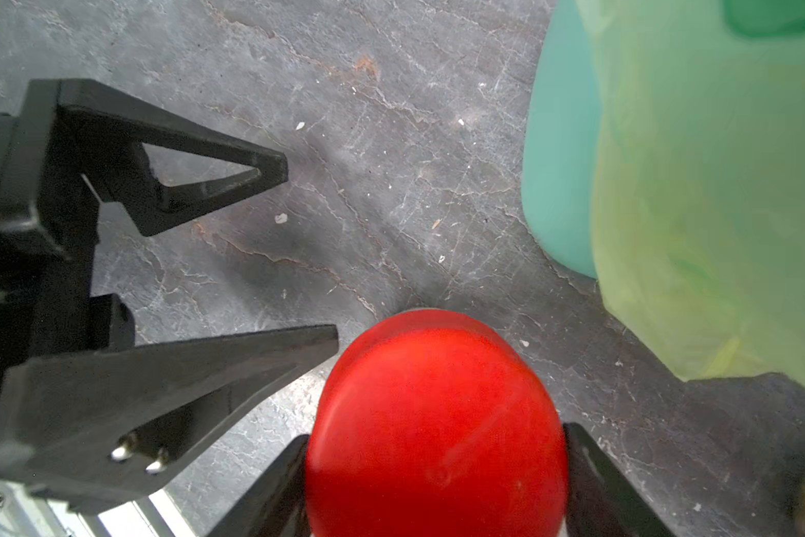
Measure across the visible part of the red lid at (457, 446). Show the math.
True span: about 6.1 cm
Edge pixels: (308, 446), (564, 446)
Span in pixels = 564 - 308 = 256 px
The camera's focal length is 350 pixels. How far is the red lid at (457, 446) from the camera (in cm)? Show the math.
Depth = focal length * true span / span in pixels = 350 * 6.1 / 256 = 8.3 cm
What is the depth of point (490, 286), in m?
0.221
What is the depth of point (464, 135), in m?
0.231
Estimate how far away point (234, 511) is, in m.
0.068
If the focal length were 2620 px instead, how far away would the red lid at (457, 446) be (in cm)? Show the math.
Depth = focal length * true span / span in pixels = 2620 * 6.1 / 256 = 62.4 cm
